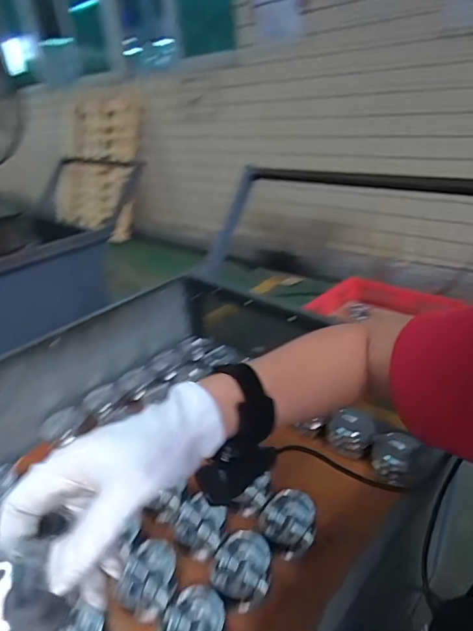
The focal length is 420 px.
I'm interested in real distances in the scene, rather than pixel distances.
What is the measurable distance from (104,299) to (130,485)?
4.809ft

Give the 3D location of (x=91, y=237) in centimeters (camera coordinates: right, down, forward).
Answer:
(-54.7, -29.4, 159.0)

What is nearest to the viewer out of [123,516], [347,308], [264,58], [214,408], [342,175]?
[123,516]

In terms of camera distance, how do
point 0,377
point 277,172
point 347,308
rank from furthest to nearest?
point 347,308
point 277,172
point 0,377

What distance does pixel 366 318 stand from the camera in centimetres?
198.1

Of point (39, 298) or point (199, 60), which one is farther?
point (199, 60)

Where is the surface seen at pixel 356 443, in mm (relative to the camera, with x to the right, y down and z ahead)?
(216, 230, 756)

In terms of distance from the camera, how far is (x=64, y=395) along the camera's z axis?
2.974 feet

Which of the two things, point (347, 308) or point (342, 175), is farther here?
point (347, 308)

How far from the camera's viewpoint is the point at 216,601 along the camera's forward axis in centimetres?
53.1

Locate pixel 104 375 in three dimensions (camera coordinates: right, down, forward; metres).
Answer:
(-0.305, 0.139, 0.969)

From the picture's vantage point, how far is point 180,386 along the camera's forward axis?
1.018 ft

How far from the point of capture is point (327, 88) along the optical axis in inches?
19.56

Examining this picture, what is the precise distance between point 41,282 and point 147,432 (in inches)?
53.79

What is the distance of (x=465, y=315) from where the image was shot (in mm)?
296

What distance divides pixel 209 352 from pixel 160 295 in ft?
0.62

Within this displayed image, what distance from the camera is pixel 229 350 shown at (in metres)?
1.01

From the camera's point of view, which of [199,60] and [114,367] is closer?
[114,367]

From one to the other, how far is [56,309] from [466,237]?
1.90 meters

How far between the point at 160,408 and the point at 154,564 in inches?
17.12

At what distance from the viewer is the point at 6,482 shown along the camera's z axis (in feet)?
2.51

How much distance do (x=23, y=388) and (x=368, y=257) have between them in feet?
6.87

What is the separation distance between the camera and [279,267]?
8.922ft
